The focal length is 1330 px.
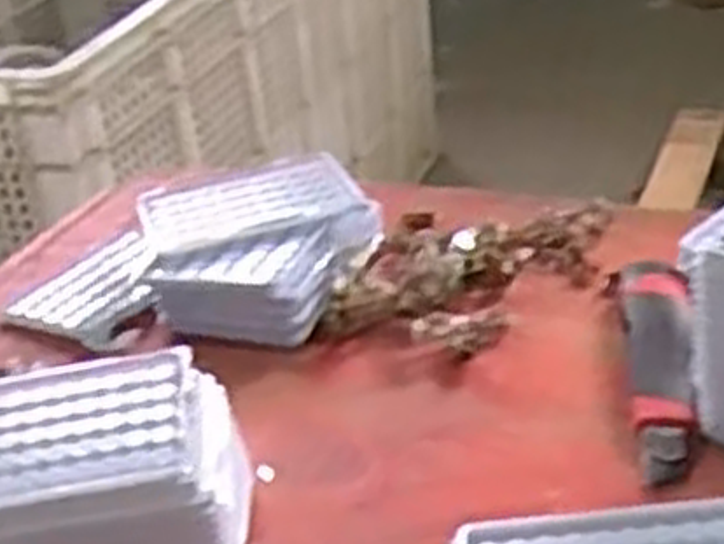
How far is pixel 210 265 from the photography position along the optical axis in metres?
0.784

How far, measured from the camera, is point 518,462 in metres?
0.637

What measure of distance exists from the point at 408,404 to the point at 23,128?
660 millimetres

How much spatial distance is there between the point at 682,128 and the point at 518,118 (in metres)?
0.639

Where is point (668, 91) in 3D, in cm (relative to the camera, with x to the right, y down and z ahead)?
(57.6, -33.8, 255.2)

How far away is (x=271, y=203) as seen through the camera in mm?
817

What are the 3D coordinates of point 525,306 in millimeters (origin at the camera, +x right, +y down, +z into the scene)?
(92, 20, 758)

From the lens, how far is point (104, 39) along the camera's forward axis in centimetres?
123.9

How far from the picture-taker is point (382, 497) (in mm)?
633

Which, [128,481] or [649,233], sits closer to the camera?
[128,481]

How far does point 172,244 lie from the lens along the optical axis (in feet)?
2.625

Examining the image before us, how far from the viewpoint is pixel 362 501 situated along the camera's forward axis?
63.1 centimetres

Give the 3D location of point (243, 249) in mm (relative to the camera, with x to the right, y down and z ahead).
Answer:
(-70, -13, 783)

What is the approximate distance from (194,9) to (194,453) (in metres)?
0.898

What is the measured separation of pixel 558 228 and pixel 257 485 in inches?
10.99

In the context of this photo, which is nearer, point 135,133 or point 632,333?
point 632,333

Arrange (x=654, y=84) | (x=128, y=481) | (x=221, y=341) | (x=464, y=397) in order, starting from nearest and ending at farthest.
(x=128, y=481) → (x=464, y=397) → (x=221, y=341) → (x=654, y=84)

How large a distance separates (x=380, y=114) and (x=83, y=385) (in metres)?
1.346

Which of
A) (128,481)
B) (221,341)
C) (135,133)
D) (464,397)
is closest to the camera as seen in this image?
(128,481)

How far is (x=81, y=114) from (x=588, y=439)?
0.724m

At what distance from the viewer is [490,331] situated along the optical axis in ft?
2.402

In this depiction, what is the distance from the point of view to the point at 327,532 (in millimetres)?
612

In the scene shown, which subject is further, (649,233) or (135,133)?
(135,133)
